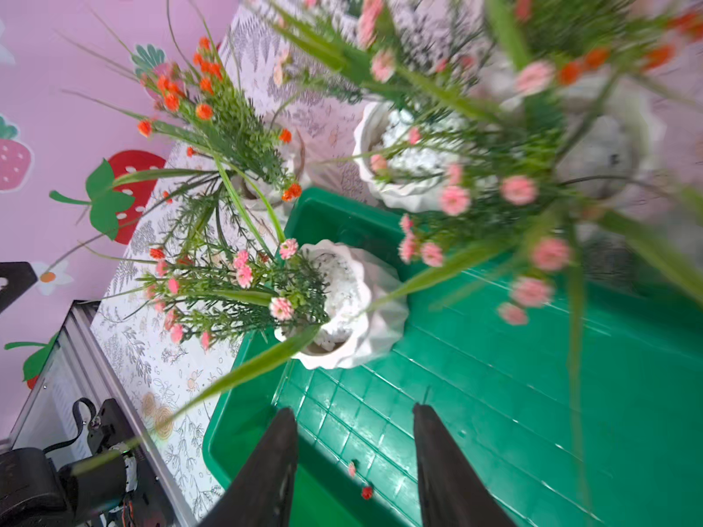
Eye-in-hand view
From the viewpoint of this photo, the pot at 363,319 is 197 millimetres away.
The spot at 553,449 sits 205 millimetres from the camera.
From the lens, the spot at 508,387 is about 223 millimetres away.
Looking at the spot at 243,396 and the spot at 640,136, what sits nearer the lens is the spot at 640,136.
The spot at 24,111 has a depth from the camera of 397 millimetres.
